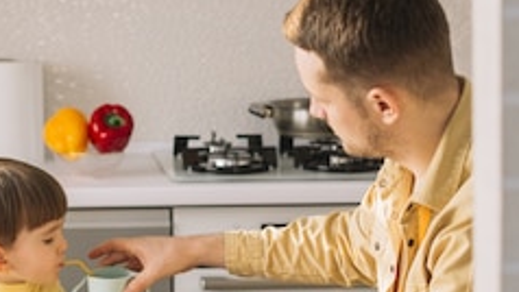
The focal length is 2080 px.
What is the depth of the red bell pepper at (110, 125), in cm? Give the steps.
Opposite edges: (110, 103), (110, 154)
Real size ~ 10.8 cm
Apparent size = 154 - 103 = 51 px
Depth = focal length * real size / apparent size = 2080 * 10.8 / 51 = 440.5 cm
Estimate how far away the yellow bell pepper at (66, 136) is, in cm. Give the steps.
Opposite edges: (66, 106), (65, 159)
Real size ~ 11.1 cm
Apparent size = sqrt((66 - 65)**2 + (159 - 106)**2) = 53 px
Depth = focal length * real size / apparent size = 2080 * 11.1 / 53 = 435.6 cm
